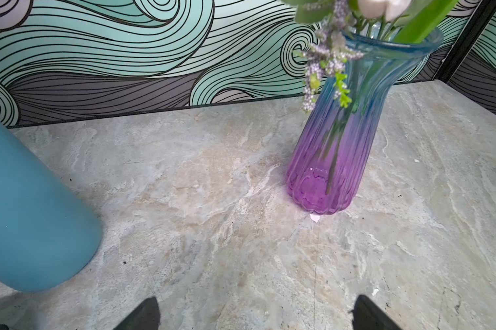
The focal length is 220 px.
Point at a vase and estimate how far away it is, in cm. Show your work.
Position in the image: (326, 169)
Opposite edges: (299, 205), (391, 42)
Size in the image = sqrt((391 - 299)**2 + (205 - 42)**2) = 187 px
Physical size ~ 20.8 cm
Depth = focal length * physical size / size in the image = 220 * 20.8 / 187 = 24.5 cm
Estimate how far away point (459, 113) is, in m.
0.542
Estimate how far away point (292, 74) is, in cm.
56.0
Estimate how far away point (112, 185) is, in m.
0.353
